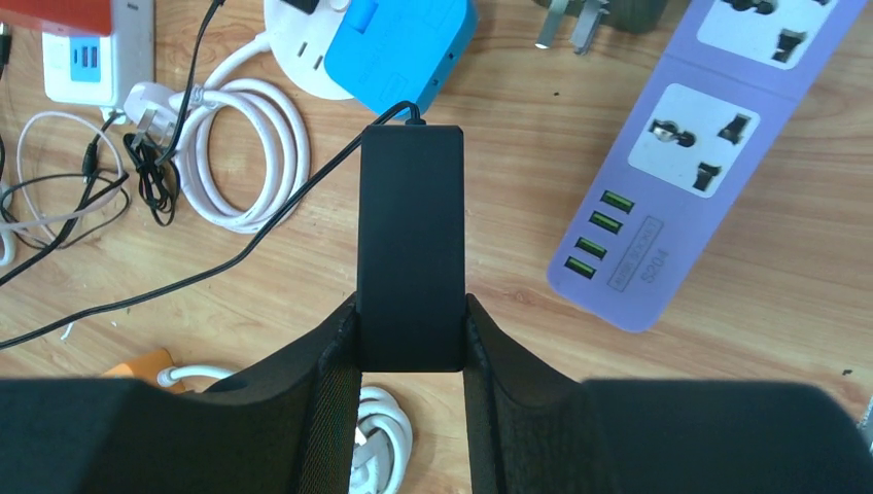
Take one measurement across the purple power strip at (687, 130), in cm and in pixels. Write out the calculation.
Physical size ~ 4.9 cm
Opposite edges: (638, 98), (751, 173)
Size in pixels = sqrt((751 - 638)**2 + (173 - 98)**2) = 136 px
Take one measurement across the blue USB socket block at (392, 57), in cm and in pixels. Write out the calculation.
Physical size ~ 6.4 cm
Opposite edges: (325, 57), (459, 57)
Size in pixels = 459 - 325 = 134 px
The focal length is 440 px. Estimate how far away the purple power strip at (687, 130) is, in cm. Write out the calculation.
Distance from the camera = focal length * physical size / size in pixels = 440 * 4.9 / 136 = 15.9 cm
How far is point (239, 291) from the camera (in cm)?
31.2
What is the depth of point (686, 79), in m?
0.164
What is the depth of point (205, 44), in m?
0.296
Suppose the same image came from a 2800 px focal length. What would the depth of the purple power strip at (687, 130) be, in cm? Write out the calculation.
Distance from the camera = focal length * physical size / size in pixels = 2800 * 4.9 / 136 = 100.9 cm
